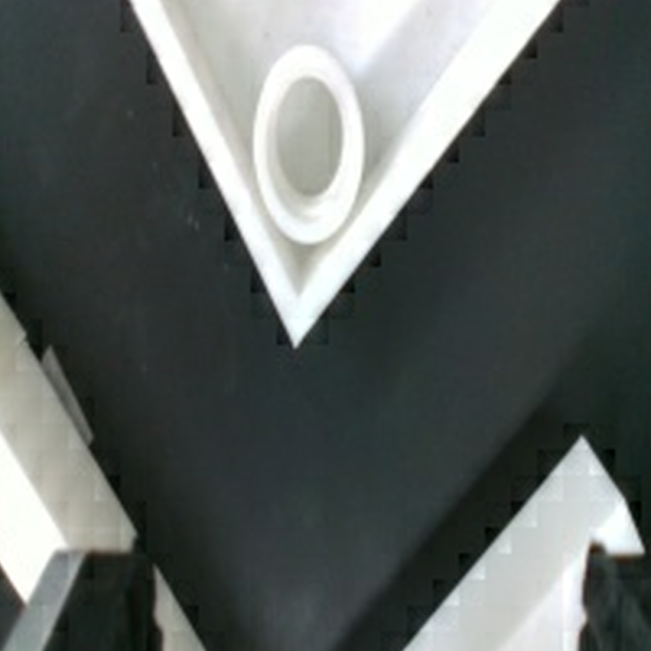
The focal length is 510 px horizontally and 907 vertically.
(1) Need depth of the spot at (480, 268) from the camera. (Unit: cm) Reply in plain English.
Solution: It's 18.5 cm away.
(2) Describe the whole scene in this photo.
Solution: A camera looks at a dark, plain surface with a white, shallow-edged object at the top that has a ring on it. Other pale pieces come in from the lower left and lower right. Dark parts, possibly belonging to a gripper, show at the bottom corners.
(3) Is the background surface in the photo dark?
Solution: Yes, the background surface is dark.
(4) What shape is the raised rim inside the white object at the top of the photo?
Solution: An oval ring
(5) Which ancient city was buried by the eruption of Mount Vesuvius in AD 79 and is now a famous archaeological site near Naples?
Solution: Pompeii
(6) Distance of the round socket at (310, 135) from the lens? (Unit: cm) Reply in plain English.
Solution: 17.5 cm, roughly.
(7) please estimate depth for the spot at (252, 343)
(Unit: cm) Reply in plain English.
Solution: That's 18.8 cm.
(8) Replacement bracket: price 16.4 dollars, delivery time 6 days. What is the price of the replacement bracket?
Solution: 16.4 dollars
